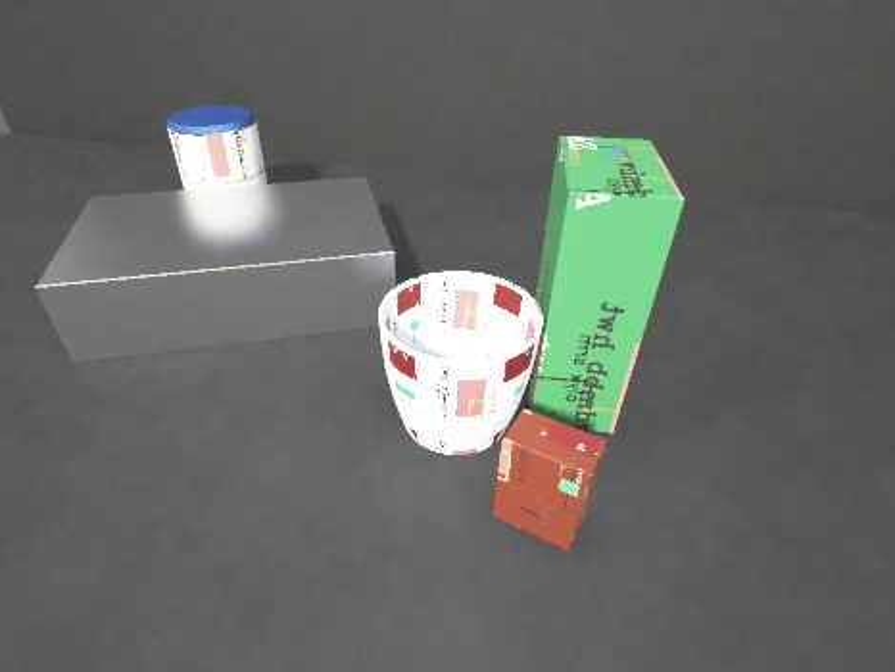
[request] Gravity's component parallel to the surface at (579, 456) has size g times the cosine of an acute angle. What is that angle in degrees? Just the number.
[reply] 89
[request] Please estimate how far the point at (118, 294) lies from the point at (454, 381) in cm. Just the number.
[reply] 24.2
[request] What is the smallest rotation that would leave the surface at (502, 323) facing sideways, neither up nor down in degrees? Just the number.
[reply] 6
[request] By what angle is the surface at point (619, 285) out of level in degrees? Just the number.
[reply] 90
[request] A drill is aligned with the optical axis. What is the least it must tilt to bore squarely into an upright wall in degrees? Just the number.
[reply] 36
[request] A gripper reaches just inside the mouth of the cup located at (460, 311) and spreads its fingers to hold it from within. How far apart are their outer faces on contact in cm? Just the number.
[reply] 8.5
